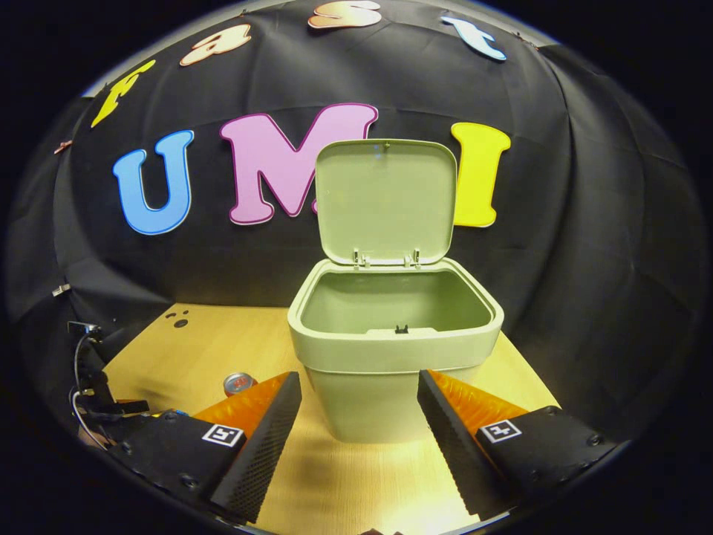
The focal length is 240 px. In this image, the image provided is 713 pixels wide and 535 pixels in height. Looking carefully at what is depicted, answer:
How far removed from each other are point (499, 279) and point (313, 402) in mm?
623

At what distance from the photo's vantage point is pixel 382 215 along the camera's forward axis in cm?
32.0

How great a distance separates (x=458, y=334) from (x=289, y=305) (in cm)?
64.1

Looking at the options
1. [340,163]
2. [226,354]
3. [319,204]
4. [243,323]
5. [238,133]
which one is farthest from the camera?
[243,323]

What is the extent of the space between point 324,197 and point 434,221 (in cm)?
15.6

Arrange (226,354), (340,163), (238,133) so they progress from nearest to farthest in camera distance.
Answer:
1. (340,163)
2. (238,133)
3. (226,354)

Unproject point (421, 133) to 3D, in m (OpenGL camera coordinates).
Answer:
(0.139, 0.327, -0.422)

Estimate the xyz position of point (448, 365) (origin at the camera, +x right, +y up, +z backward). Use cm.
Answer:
(7.8, -9.4, -17.6)

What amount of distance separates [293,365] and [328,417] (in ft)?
0.950

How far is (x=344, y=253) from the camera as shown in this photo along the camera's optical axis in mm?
349

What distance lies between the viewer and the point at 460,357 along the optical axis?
173 millimetres

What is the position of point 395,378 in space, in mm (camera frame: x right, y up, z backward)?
(34, -109, -185)

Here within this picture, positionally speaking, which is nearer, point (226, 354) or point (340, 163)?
point (340, 163)

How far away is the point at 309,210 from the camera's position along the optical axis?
523 millimetres

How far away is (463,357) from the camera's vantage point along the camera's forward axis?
0.565ft

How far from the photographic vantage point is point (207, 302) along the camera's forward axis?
729mm

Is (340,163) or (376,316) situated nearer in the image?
(340,163)

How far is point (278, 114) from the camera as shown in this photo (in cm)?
39.5

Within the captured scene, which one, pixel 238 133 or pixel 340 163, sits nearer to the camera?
pixel 340 163

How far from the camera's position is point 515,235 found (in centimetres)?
54.6

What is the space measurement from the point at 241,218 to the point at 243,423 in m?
0.552

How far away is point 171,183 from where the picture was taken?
0.443 meters

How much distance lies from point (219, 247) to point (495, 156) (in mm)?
752
